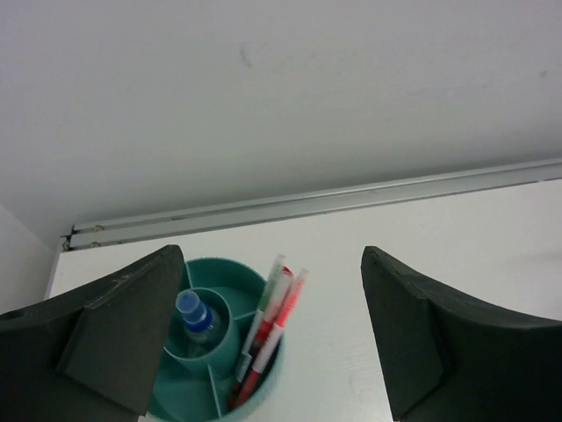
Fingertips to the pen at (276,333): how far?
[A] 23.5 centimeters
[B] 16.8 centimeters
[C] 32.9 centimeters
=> [B]
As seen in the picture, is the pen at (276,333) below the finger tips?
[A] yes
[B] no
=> [A]
